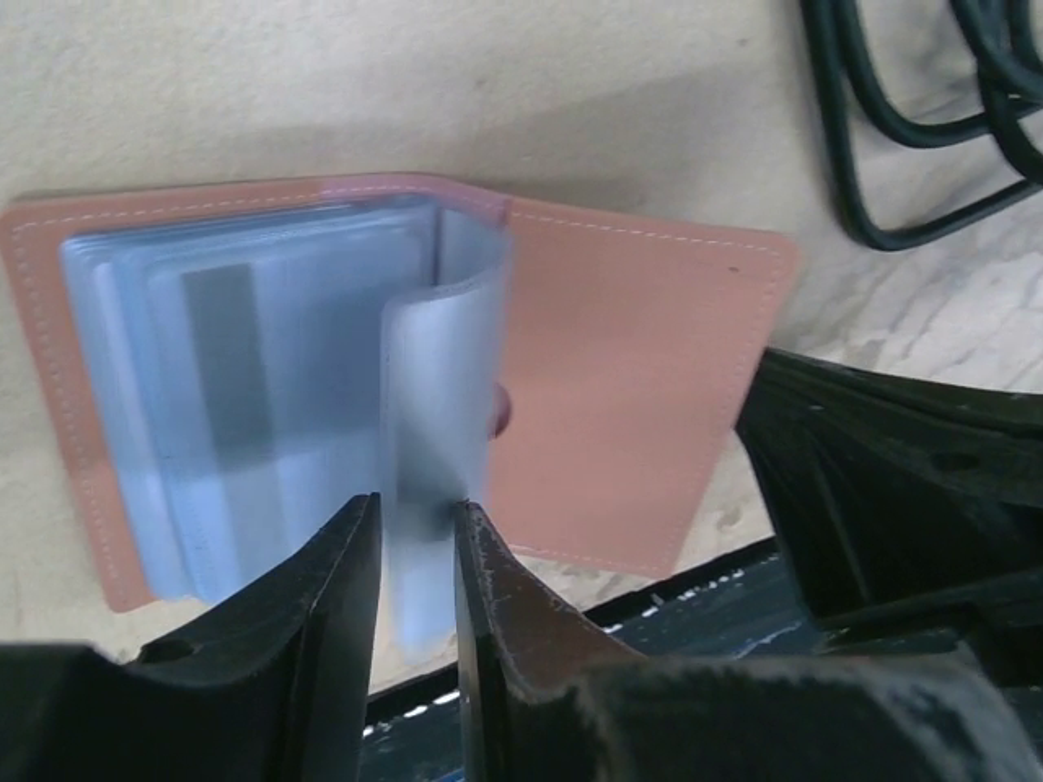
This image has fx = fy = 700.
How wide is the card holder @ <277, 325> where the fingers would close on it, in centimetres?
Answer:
9.2 cm
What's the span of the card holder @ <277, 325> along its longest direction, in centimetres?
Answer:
15.1 cm
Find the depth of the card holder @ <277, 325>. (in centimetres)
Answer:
14.1 cm
